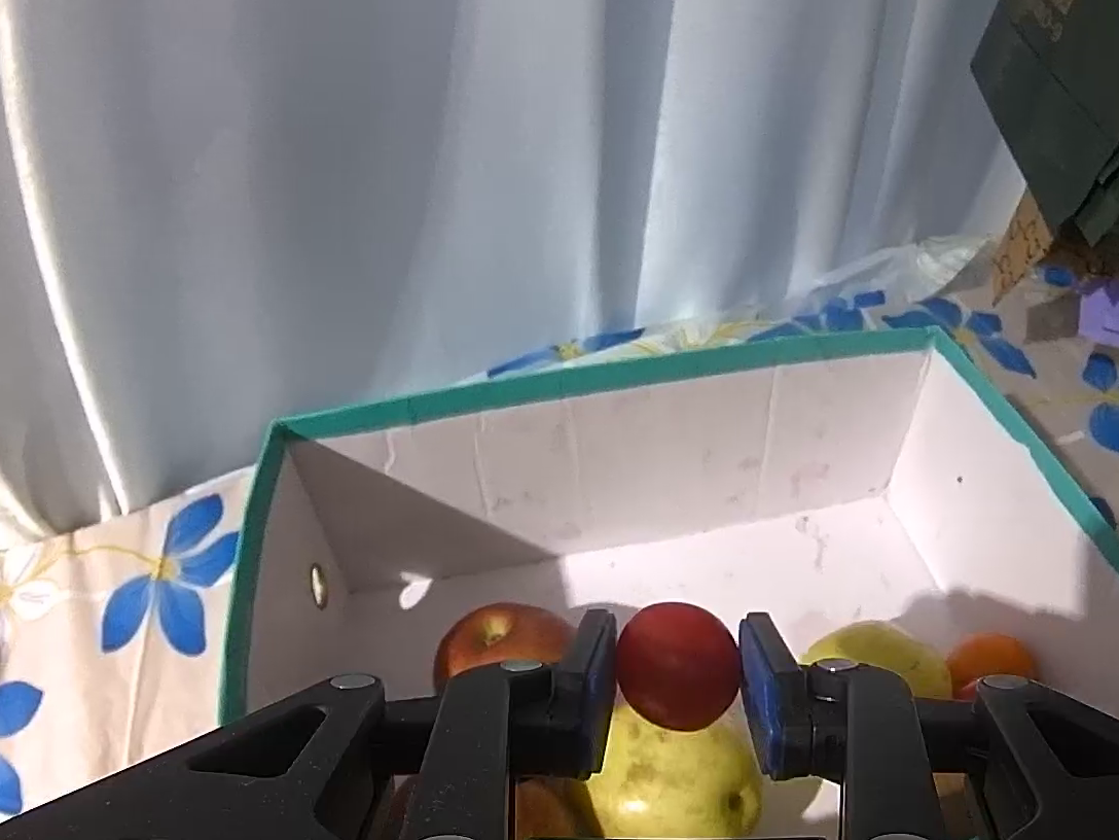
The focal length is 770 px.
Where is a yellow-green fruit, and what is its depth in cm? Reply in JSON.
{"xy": [925, 664], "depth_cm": 25.9}
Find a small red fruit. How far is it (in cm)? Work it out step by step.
Position in the image: (679, 655)
Endpoints: (678, 602), (678, 730)
Size in the image = 730 − 602 = 128 px
Physical size ≈ 2.5 cm
Distance = focal length × physical size ÷ size in the image = 770 × 2.5 ÷ 128 = 15.0 cm
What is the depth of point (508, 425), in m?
0.301
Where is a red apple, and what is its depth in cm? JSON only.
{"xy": [502, 631], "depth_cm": 26.7}
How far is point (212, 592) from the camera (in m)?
0.333
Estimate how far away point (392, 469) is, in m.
0.298
